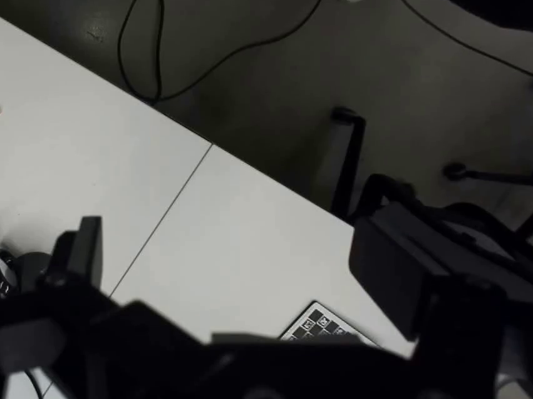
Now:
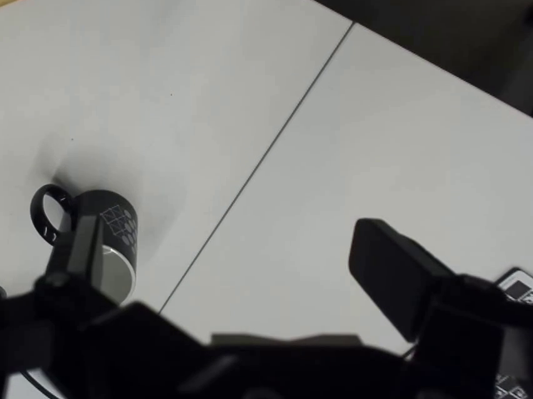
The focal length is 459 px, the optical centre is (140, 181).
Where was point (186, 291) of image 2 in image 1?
hidden
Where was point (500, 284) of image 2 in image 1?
[306, 312]
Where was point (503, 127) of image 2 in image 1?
[299, 211]
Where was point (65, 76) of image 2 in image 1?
[17, 170]
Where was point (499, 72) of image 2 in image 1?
[318, 153]
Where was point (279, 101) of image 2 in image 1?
[166, 192]
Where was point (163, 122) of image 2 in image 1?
[86, 204]
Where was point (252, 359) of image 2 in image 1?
on the gripper
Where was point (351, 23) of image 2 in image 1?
[210, 144]
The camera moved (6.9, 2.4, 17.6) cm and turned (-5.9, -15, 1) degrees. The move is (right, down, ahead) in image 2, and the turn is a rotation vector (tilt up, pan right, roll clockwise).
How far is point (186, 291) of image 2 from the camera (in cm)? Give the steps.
Match in image 1: hidden, so can't triangulate
Estimated depth ≈ 54.6 cm
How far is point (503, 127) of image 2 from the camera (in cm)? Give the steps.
Match in image 1: (299, 211)
Lens distortion: small
Without the rotation = (299, 211) rotated by (5.9, 15, -1) degrees = (451, 160)
Disparity in x = 451 - 503 = -52 px
Pixels from centre = 451 - 140 = 311 px
Depth = (focal length * move right - pixels from centre * move ahead) / disparity = (459 * 6.9 - 311 * 17.6) / (-52) = (3167.1 - 5473.6) / (-52) = -2306.5 / (-52) = 44.4 cm
